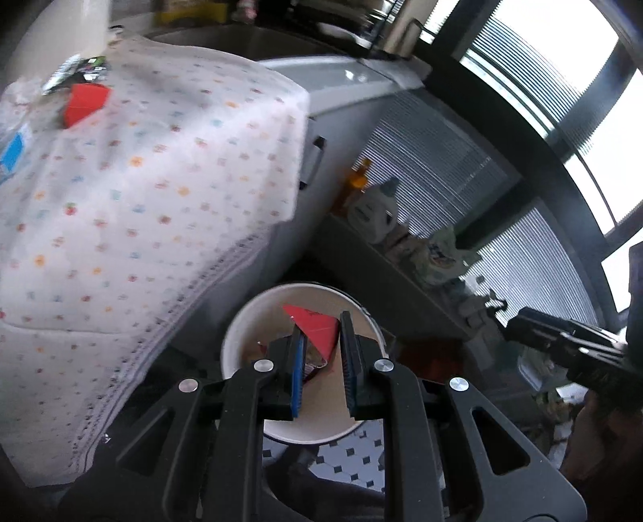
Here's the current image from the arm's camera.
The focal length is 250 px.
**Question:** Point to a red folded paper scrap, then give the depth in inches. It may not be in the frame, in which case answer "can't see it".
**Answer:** (316, 327), 4.3 inches

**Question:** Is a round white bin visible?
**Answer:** yes

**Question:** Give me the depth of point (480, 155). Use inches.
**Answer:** 22.5 inches

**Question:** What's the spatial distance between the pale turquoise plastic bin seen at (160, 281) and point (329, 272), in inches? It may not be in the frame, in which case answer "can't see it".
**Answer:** can't see it

